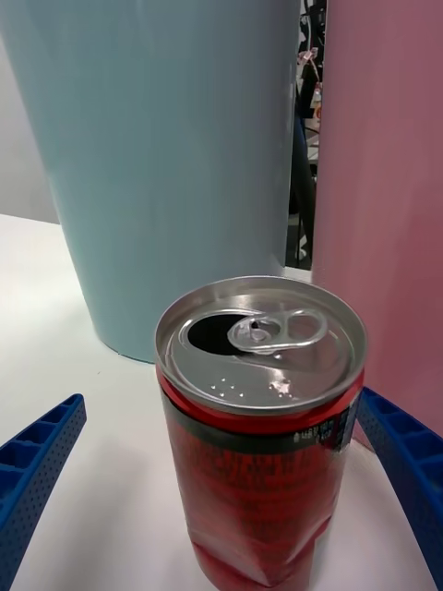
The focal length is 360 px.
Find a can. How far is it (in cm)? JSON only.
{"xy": [260, 404], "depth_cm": 7.0}
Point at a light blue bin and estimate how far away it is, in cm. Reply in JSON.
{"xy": [156, 152], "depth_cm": 16.1}
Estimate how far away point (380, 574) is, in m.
0.130
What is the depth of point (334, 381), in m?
0.075
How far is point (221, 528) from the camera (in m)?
0.099
